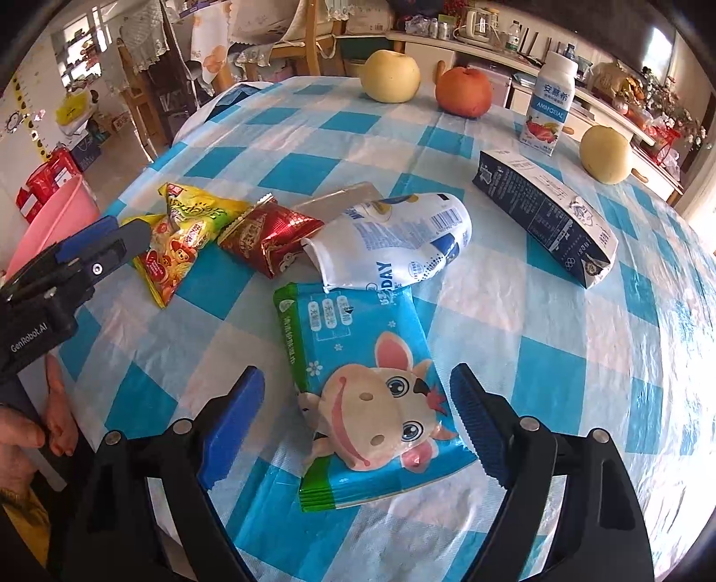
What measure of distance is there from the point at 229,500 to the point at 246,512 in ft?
0.037

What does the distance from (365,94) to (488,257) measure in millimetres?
313

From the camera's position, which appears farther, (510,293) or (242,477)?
(510,293)

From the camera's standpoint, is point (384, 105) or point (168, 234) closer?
point (168, 234)

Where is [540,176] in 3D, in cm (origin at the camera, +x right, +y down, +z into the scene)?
(14.4, -9.6, 17.0)

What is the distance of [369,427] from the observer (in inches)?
3.86

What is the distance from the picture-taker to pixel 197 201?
0.546ft

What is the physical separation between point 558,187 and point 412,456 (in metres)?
0.214

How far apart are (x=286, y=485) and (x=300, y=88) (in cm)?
49.3

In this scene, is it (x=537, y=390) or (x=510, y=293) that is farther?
(x=510, y=293)

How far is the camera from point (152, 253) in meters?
0.144

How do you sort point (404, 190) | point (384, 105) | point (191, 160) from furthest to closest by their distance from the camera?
1. point (384, 105)
2. point (191, 160)
3. point (404, 190)

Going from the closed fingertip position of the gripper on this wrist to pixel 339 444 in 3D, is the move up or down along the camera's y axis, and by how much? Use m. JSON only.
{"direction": "down", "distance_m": 0.021}

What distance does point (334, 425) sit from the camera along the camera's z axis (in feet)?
0.323

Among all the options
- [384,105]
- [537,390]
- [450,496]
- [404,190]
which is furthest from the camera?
[384,105]

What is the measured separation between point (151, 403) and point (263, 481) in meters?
0.084

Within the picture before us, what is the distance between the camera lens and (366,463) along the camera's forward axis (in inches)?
3.59

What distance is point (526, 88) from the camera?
2.684 ft

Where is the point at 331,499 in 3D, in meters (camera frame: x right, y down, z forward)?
(-0.011, 0.080, 0.087)

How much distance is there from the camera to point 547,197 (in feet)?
0.495

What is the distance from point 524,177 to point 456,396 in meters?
0.162

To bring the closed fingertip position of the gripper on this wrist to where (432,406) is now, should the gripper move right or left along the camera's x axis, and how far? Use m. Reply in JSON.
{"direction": "right", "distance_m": 0.028}

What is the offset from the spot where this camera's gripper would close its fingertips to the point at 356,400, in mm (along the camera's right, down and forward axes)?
(-2, 5, -24)

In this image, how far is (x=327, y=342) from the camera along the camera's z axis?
0.120 meters

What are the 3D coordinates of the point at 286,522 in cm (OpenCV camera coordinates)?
(-3.5, 10.8, 9.5)

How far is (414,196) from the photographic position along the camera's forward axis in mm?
149

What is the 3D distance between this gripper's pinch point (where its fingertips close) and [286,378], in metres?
0.039
